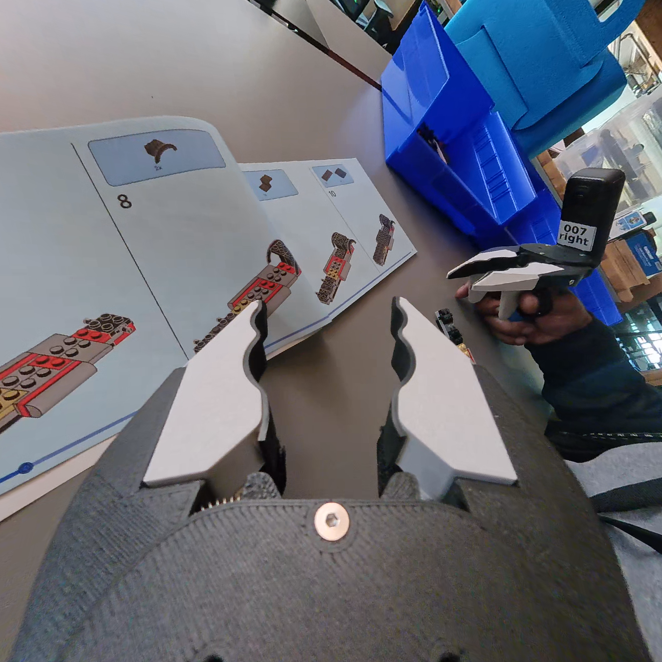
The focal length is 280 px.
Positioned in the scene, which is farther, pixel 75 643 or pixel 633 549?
pixel 633 549

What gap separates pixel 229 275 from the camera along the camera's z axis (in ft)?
0.47

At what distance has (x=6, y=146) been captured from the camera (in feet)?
0.37

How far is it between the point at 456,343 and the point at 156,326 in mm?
264

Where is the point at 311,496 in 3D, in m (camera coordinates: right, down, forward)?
(-0.010, 0.085, 0.145)

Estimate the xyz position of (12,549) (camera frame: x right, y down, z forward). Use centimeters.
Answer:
(-9.4, 6.4, 8.3)

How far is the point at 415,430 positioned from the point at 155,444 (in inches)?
2.49

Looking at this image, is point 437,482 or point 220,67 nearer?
point 437,482

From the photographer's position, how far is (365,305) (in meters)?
0.23

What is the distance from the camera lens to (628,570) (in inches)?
8.11

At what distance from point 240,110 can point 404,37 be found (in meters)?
0.42

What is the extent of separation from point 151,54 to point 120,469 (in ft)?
0.84

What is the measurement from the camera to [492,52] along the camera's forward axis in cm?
55.5

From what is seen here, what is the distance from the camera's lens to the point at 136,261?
124 mm

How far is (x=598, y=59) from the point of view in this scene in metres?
0.49

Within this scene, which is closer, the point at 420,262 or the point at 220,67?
the point at 220,67

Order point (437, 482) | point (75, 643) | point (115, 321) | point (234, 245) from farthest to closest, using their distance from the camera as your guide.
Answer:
point (234, 245), point (115, 321), point (437, 482), point (75, 643)

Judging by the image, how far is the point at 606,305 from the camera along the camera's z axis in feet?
2.08

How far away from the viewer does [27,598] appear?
81 mm

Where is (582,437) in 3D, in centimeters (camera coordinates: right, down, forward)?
(31.4, 13.3, 35.2)

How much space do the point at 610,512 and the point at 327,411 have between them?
0.28m

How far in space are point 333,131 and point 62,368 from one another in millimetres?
328

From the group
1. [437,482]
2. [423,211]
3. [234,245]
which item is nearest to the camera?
[437,482]
